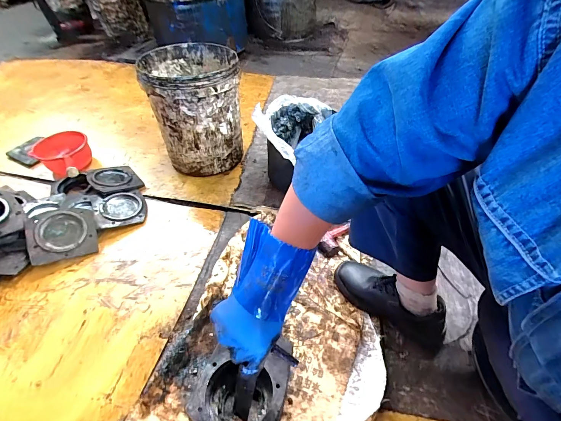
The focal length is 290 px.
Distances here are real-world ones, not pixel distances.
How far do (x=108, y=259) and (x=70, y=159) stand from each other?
465 millimetres

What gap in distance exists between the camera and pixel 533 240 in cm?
20.2

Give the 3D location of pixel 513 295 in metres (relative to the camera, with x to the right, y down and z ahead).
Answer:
(0.168, 0.061, 0.211)

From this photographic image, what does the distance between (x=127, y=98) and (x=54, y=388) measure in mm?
1261

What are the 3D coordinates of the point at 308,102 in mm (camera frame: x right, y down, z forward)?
(92, -360, 970)

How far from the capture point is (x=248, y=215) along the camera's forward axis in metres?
0.895

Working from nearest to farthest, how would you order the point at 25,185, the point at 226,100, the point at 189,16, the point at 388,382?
the point at 388,382, the point at 226,100, the point at 25,185, the point at 189,16

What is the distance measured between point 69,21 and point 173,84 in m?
2.057

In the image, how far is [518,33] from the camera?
0.185 m

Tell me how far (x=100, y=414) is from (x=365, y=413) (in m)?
0.511

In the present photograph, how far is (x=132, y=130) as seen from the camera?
4.092ft

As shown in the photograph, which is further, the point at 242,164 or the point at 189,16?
the point at 189,16

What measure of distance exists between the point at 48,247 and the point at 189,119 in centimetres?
52.5

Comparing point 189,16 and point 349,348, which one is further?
point 189,16

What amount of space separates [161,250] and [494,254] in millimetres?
800

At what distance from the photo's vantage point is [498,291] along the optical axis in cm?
21.9

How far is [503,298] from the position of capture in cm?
21.7

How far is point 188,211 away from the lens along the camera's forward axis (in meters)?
0.928

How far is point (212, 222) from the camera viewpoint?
0.896 meters

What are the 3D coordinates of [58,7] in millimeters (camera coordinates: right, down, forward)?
(-1542, -1414, 2035)

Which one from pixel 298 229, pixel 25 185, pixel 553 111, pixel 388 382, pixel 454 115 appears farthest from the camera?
pixel 25 185

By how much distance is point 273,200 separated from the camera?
0.926m

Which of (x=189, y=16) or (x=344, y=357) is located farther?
(x=189, y=16)
